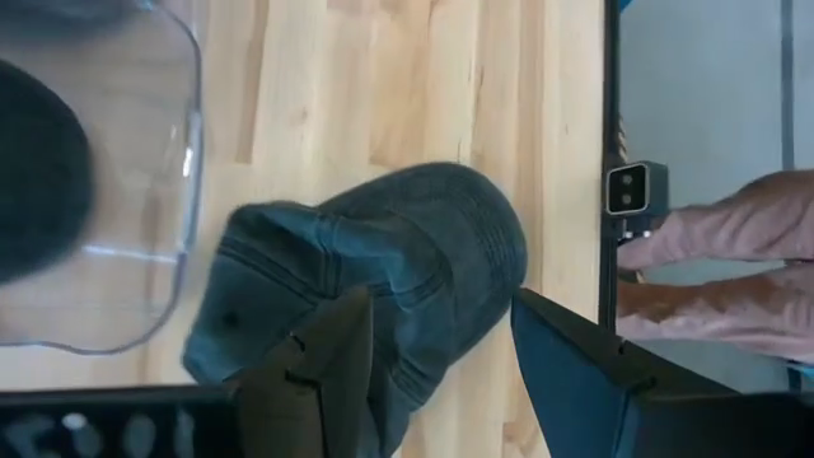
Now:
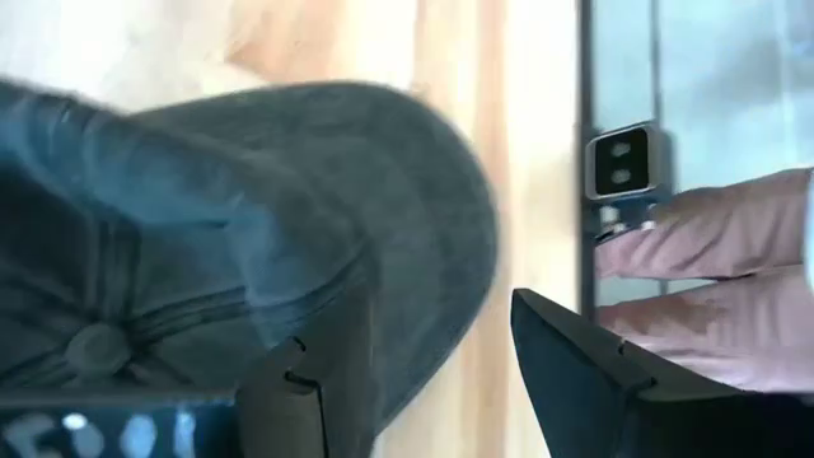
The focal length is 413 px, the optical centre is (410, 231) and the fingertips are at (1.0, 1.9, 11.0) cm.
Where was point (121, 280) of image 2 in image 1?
[333, 279]
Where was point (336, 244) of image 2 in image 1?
[429, 263]
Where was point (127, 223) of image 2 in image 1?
[334, 256]
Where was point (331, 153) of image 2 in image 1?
[426, 211]
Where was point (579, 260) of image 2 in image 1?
[599, 258]
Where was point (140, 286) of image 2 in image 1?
[341, 281]
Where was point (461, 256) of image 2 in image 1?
[500, 263]
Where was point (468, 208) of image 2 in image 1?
[504, 235]
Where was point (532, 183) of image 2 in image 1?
[564, 204]
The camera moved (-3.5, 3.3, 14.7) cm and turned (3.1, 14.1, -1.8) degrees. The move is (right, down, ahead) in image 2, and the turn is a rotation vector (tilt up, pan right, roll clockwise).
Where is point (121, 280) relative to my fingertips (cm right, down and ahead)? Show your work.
In image 1: (333, 279)
Lens distortion: small
Without the rotation = (333, 279) rotated by (-3.1, -14.1, 1.8) degrees = (217, 302)
Parallax in x = 217 − 121 = 96 px
Pixels from centre = 217 − 410 = -193 px
Depth = (focal length × move right − pixels from centre × move ahead) / parallax = (413 × (-3.5) − (-193) × 14.7) / 96 = (-1445.5 − (-2837.1)) / 96 = 1391.6 / 96 = 14.5 cm
Right of the camera ≈ -10.3 cm
Down from the camera ≈ 1.7 cm
From the fingertips = (right, down, depth) − fingertips = (-10.3, 1.7, 14.5) − (1.0, 1.9, 11.0) = (-11.3, -0.2, 3.5) cm
Would closing now pinch that exact spot? no
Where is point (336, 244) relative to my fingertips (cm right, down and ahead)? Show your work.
In image 1: (429, 263)
Lens distortion: small
Without the rotation = (429, 263) rotated by (-3.1, -14.1, 1.8) degrees = (325, 286)
Parallax in y = 286 − 244 = 42 px
Pixels from centre = 286 − 231 = 55 px
Depth = (focal length × move down − pixels from centre × move ahead) / parallax = (413 × 3.3 − 55 × 14.7) / 42 = (1362.9 − 808.5) / 42 = 554.4 / 42 = 13.2 cm
Right of the camera = (x − centre x) × depth / focal length = (336 − 410) × 13.2 / 413 = -2.4 cm
Down from the camera = (y − centre y) × depth / focal length = (244 − 231) × 13.2 / 413 = 0.4 cm
From the fingertips = (right, down, depth) − fingertips = (-2.4, 0.4, 13.2) − (1.0, 1.9, 11.0) = (-3.4, -1.5, 2.2) cm
Would closing now pinch that exact spot? no
